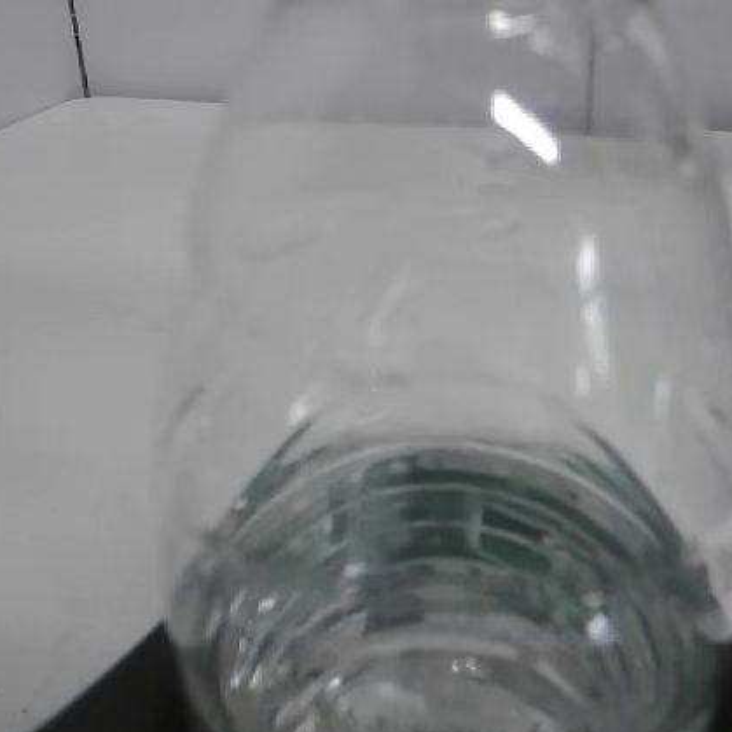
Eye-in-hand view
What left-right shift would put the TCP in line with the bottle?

0.018 metres right

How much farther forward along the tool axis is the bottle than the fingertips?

0.188 metres

